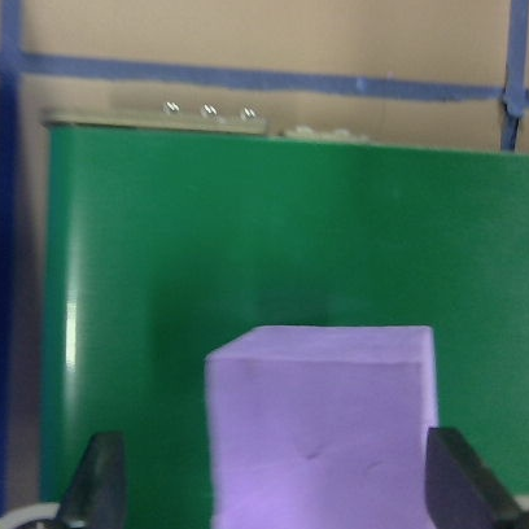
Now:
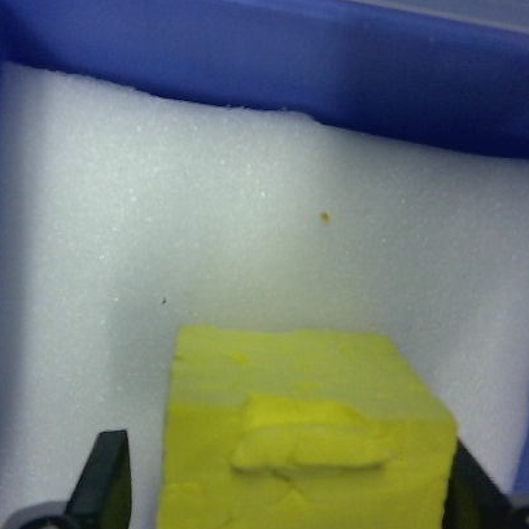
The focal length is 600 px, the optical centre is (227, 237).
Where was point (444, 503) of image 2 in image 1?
on the gripper
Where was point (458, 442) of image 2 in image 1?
on the gripper
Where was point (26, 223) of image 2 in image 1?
out of view
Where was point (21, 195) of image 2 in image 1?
out of view
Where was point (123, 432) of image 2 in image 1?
on the gripper
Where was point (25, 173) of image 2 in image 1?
out of view
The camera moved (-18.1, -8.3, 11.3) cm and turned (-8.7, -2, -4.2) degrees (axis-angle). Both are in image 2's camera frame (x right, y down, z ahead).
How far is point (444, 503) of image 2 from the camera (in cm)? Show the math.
In image 1: it moves with the camera, so can't triangulate
Depth by eye ≈ 13.0 cm
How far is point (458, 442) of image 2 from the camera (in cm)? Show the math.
In image 1: it moves with the camera, so can't triangulate
Depth by eye ≈ 13.0 cm
